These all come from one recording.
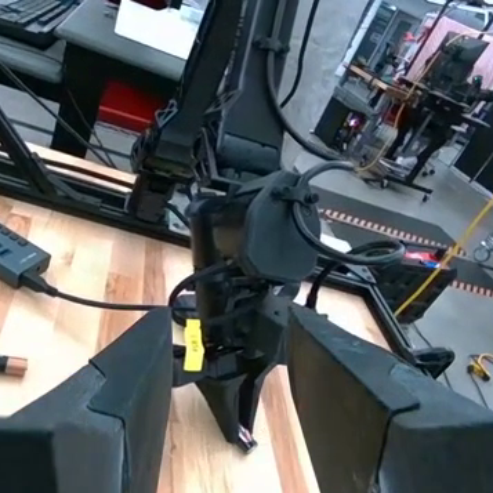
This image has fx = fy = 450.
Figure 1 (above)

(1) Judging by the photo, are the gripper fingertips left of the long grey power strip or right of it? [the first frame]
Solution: right
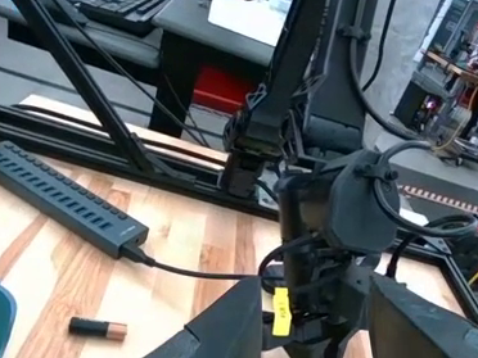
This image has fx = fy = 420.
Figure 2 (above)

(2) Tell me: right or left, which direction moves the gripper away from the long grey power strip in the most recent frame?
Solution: right
